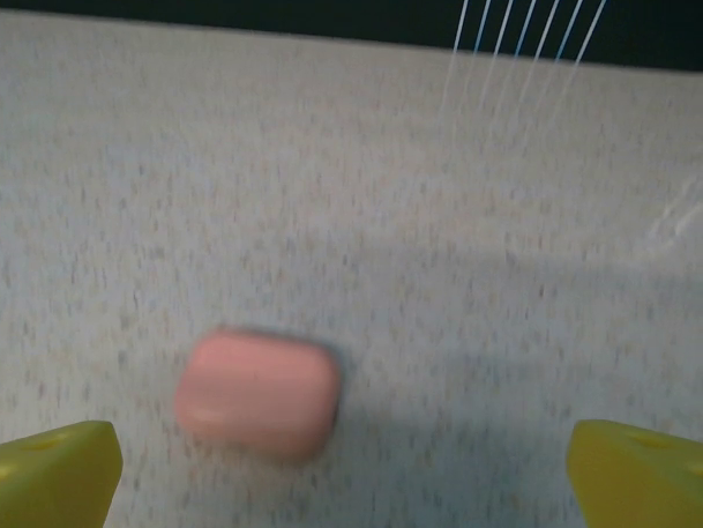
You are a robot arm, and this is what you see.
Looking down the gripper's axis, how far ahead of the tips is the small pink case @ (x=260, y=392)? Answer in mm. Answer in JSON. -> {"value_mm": 57}
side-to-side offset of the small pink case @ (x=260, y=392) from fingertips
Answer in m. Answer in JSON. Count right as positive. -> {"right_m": -0.028}
